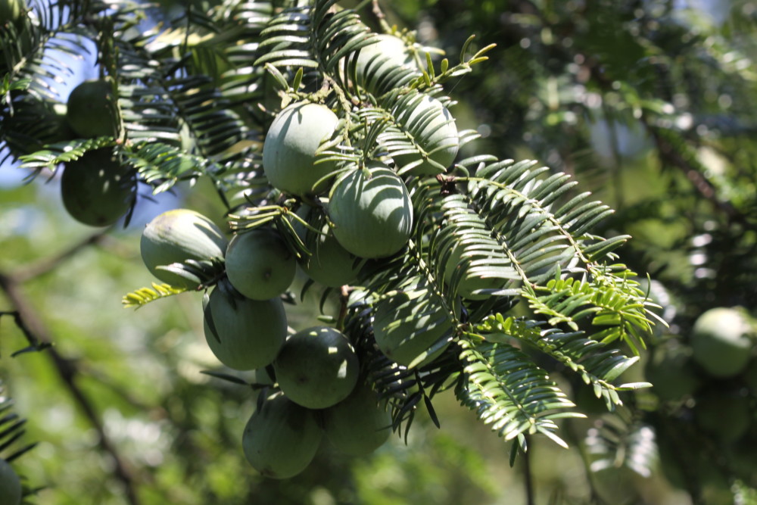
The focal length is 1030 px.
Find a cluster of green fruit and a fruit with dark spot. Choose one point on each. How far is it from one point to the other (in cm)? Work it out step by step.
Cluster of green fruit: pixel (334, 260), depth ≈ 35.3 cm
Fruit with dark spot: pixel (298, 148), depth ≈ 33.3 cm
Offset in the image plane ≈ 3.8 cm
Depth offset = 35.3 - 33.3 = 2.0 cm
Straight-line distance = √(offset in the image plane² + depth offset²) = √(3.8² + 2.0²) = 4.3 cm
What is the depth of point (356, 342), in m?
0.386
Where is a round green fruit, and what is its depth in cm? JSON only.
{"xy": [371, 212], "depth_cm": 32.3}
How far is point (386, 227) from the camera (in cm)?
32.6
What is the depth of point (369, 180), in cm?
32.6
